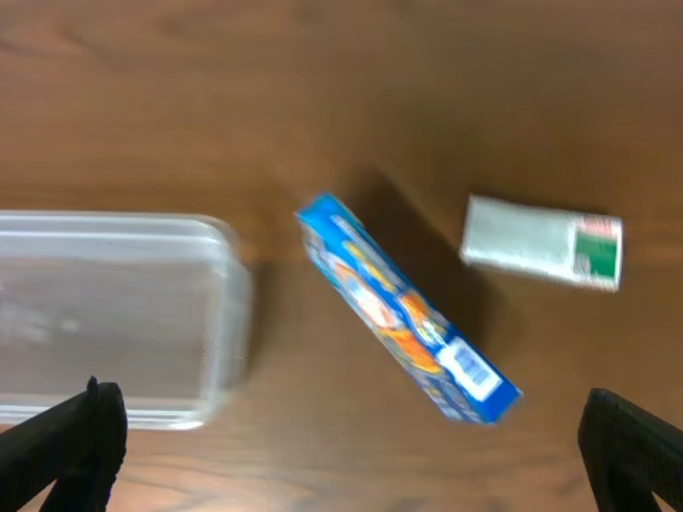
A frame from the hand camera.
gripper advance to level with the container at (x=53, y=297) = 0.27 m
gripper advance to level with the blue box at (x=467, y=388) = 0.13 m
L/R of the container at (x=53, y=297) w.r.t. gripper = left
lateral correction for the blue box at (x=467, y=388) = right
